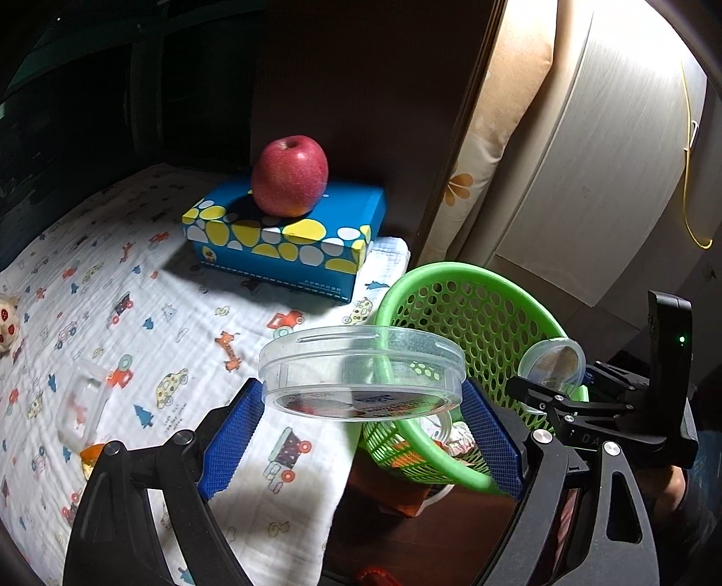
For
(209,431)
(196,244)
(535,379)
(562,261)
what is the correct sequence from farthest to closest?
(562,261) > (196,244) > (535,379) > (209,431)

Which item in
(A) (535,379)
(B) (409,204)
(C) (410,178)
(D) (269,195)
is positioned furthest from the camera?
(B) (409,204)

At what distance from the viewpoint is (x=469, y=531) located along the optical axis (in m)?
0.596

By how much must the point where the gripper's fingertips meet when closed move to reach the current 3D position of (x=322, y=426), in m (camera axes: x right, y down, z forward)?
(-0.032, 0.070, 0.095)

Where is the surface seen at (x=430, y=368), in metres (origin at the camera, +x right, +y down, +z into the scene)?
(0.025, 0.022, 0.094)

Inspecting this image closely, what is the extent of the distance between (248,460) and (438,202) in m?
0.396

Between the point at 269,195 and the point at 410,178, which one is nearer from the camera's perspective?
the point at 269,195

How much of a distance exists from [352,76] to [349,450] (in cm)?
41.8

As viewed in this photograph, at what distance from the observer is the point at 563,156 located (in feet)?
1.282

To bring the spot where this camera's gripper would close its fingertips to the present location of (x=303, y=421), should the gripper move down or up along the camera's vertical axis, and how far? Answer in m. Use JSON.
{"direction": "down", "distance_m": 0.066}

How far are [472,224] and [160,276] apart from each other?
2.801 feet

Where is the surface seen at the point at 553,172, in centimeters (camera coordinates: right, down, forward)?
(40.3, -28.0, 42.7)

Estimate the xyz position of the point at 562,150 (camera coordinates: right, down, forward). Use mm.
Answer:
(409, -317, 384)

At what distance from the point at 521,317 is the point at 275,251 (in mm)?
322

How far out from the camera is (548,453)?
0.198 feet

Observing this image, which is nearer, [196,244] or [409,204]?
[196,244]

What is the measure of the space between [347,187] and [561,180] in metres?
0.464

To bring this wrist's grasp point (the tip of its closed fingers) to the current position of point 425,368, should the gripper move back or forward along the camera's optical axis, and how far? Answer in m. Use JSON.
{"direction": "back", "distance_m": 0.038}

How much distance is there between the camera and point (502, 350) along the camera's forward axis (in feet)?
1.209

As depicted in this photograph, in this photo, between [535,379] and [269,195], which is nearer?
[535,379]

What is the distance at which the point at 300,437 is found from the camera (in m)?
0.217

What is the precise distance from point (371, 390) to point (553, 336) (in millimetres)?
328

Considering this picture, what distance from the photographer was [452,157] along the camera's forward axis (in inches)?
12.53

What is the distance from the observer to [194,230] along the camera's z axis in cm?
27.8

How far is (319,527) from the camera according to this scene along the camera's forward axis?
0.164m

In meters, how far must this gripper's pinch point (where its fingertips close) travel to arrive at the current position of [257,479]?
0.147

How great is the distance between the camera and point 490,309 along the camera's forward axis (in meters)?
0.355
